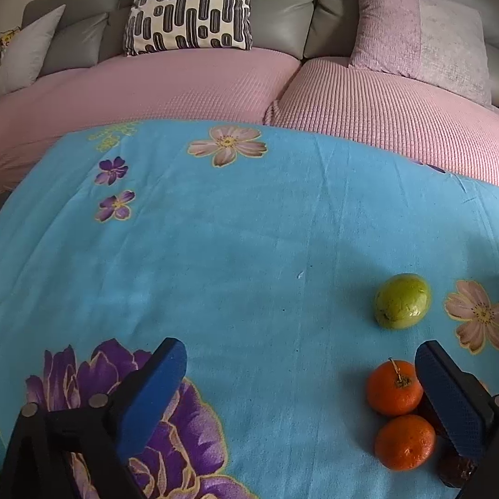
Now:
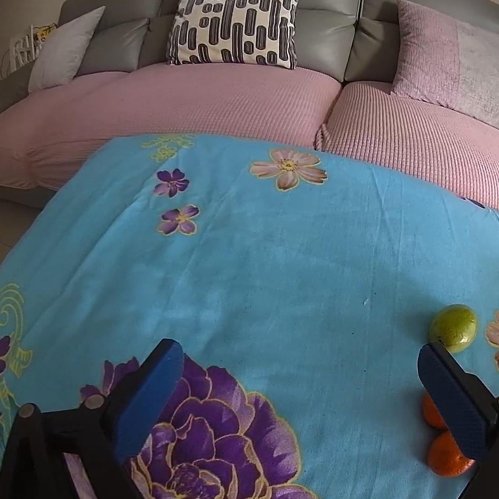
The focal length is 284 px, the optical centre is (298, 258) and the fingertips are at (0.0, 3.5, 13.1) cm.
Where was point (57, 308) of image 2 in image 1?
[8, 304]
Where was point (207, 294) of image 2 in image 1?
[137, 277]
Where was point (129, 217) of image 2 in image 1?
[71, 208]
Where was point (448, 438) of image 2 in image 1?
[399, 427]
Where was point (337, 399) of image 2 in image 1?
[265, 383]
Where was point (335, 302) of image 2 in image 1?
[266, 277]
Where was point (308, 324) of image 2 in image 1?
[236, 302]
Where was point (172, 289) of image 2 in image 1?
[105, 275]
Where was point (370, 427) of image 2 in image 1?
[304, 413]
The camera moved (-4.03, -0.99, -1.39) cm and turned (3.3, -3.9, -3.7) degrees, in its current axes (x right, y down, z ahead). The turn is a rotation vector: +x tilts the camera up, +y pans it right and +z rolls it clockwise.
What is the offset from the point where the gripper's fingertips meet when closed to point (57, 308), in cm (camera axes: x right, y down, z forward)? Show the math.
Match in image 1: (8, 304)
Lens distortion: too large to triangulate
Estimated depth ≈ 17.4 cm
Right of the camera ≈ -20.6 cm
Down from the camera ≈ 4.2 cm
Offset = (right, down, depth) − fingertips = (-20.6, 4.2, 17.4) − (0.0, 3.5, 13.1) = (-20.6, 0.7, 4.3) cm
If I closed now, would that point be between the fingertips? no
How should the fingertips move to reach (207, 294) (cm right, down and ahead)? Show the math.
Match in image 1: (137, 277)
Lens distortion: too large to triangulate
Estimated depth ≈ 21.0 cm
Right of the camera ≈ -7.0 cm
Down from the camera ≈ 2.8 cm
Offset = (right, down, depth) − fingertips = (-7.0, 2.8, 21.0) − (0.0, 3.5, 13.1) = (-7.0, -0.7, 7.9) cm
If I closed now, would that point be between the fingertips? no
